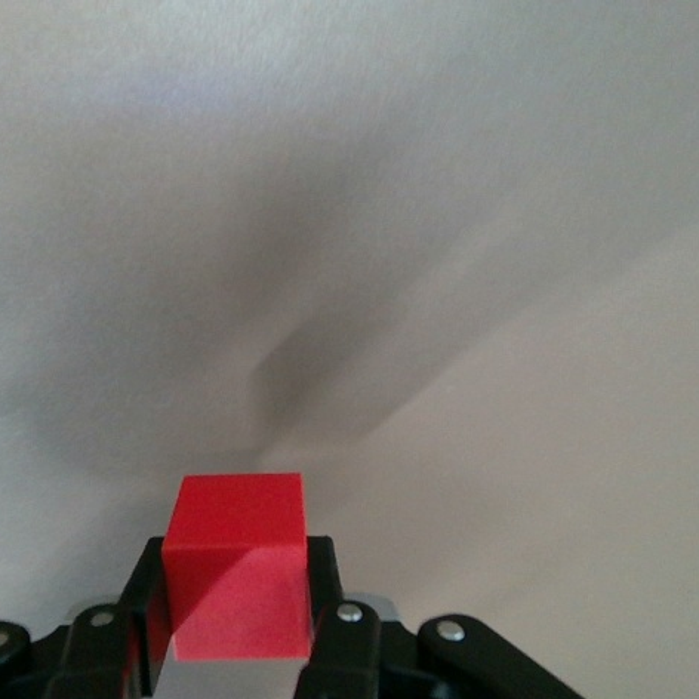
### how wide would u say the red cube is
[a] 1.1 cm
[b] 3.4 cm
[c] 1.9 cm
[b] 3.4 cm

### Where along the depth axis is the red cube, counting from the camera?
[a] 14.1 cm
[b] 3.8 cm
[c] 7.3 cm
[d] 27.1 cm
[a] 14.1 cm

